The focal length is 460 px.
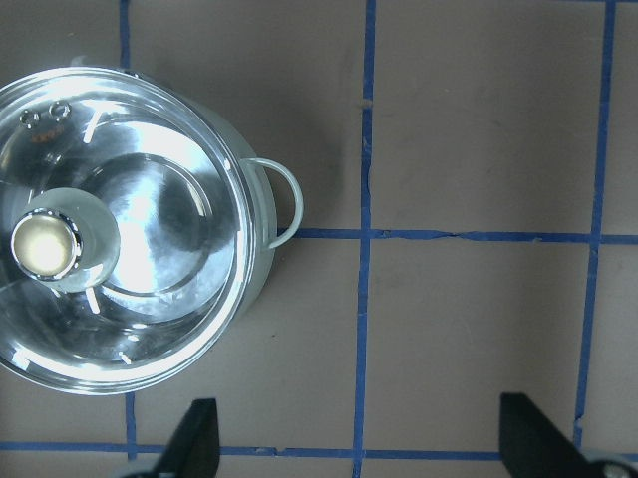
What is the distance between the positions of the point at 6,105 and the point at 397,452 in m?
0.480

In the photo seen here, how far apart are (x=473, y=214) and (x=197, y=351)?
0.295 m

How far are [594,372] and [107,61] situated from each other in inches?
23.40

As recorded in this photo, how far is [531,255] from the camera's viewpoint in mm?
472

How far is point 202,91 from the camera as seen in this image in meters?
0.457

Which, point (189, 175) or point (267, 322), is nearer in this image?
point (189, 175)

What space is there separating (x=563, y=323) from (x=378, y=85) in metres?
0.311

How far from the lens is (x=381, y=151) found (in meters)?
0.462

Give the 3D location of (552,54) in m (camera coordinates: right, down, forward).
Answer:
(0.224, -0.179, 0.452)

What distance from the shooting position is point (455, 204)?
0.467 m

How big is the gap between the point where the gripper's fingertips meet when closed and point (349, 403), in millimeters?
350

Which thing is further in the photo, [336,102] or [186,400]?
[186,400]

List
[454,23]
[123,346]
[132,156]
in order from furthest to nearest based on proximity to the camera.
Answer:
[454,23] > [132,156] > [123,346]

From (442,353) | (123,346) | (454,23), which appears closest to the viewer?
(123,346)

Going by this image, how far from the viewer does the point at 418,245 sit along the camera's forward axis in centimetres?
47.2

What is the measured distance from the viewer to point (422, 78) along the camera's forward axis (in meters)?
0.455

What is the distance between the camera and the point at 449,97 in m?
0.456

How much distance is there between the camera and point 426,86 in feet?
1.494

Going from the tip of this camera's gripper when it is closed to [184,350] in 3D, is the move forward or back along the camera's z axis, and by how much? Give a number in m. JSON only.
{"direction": "forward", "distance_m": 0.193}

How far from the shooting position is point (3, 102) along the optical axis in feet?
1.095

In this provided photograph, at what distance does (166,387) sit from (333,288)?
8.16 inches

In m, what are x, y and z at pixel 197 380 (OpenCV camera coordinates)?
(-0.135, 0.154, 0.488)

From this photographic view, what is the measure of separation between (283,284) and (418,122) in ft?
0.697

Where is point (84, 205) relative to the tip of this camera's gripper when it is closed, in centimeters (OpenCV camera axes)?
(-16.7, -8.0, 13.8)

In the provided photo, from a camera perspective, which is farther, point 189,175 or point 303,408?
point 303,408

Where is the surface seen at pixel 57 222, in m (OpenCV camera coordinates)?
(-0.161, -0.008, 0.276)

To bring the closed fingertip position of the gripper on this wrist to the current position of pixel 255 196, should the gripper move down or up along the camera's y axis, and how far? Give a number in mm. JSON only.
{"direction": "up", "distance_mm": 90}
